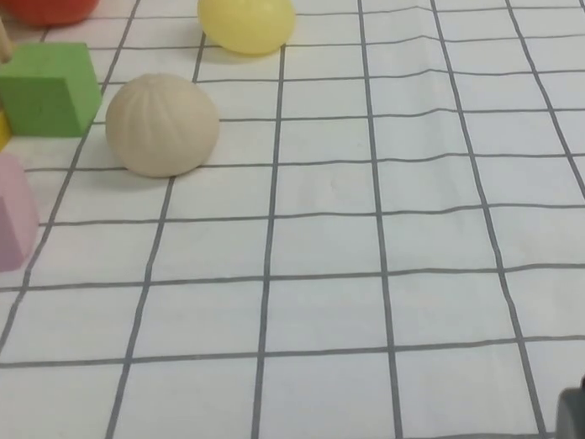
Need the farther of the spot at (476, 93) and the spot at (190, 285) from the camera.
The spot at (476, 93)
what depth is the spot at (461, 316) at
287mm
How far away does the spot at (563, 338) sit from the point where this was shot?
274mm
